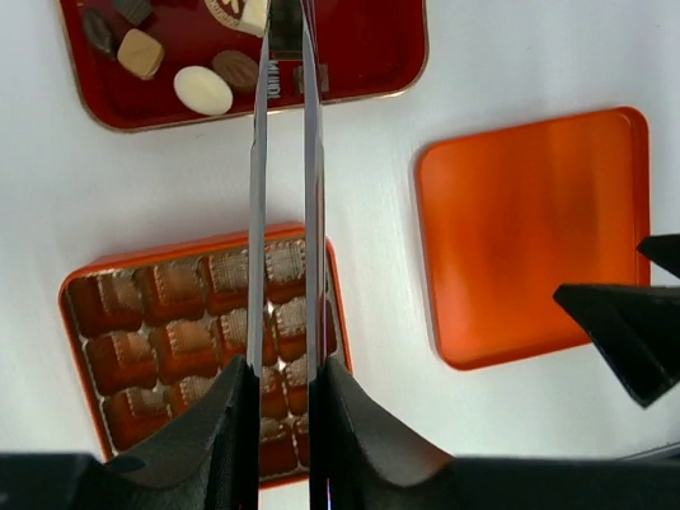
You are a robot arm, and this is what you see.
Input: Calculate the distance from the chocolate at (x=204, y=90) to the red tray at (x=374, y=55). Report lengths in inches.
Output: Around 4.9 inches
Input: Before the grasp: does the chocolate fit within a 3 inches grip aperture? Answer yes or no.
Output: Yes
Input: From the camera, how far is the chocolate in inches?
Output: Around 13.1 inches
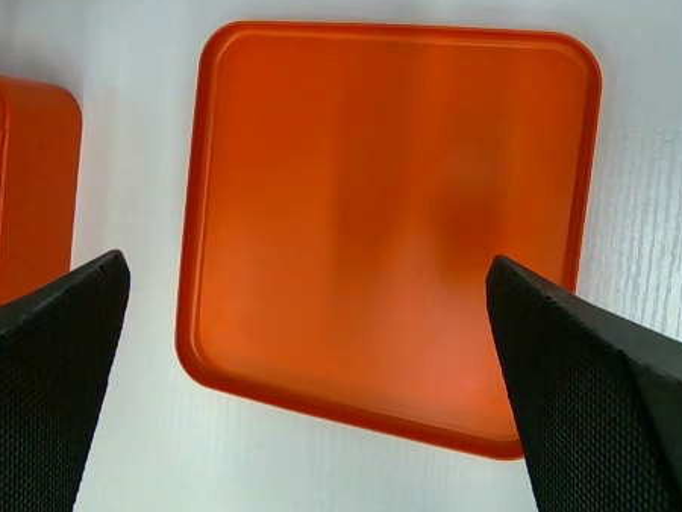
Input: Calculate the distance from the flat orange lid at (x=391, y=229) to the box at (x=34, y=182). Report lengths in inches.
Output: Around 7.2 inches
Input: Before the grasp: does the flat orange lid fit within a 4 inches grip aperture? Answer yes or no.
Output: No
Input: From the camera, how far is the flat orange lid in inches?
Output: Around 11.0 inches
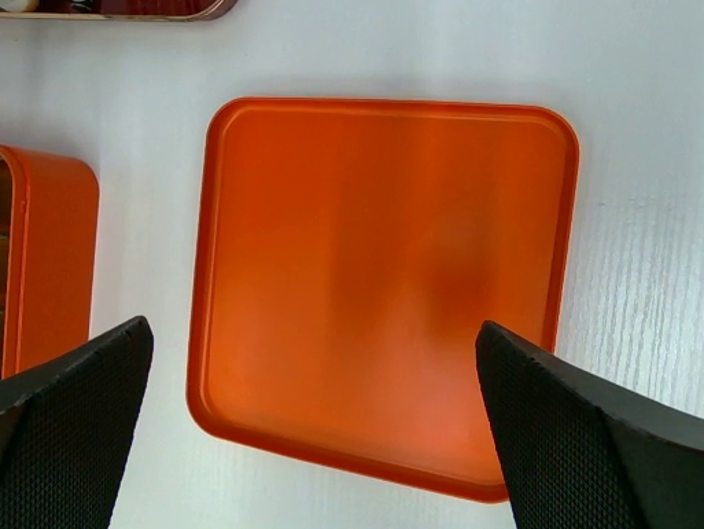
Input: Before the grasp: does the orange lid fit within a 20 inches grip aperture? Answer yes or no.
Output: Yes
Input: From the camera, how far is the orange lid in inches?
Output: Around 10.7 inches
